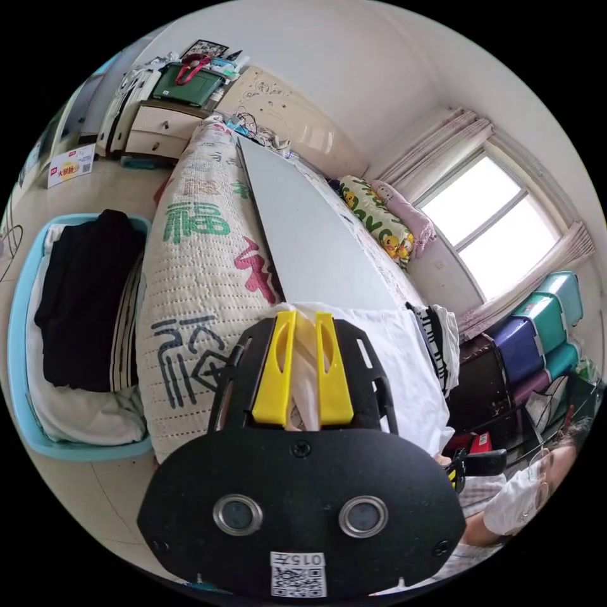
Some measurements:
For point 436,282 and point 246,270, which is farther from the camera?
Answer: point 436,282
hey which is further back, point 391,289 or point 281,250
Answer: point 391,289
Estimate, in the real 3D scene, the distance from point 391,289 to point 436,282. Measure in m. Round it.
Answer: 2.03 metres
What's the depth of point 169,265 in this frame, in m? Round it.
Answer: 0.22 metres
Depth reading at point 351,169, in m? Round it.
Answer: 2.69 metres
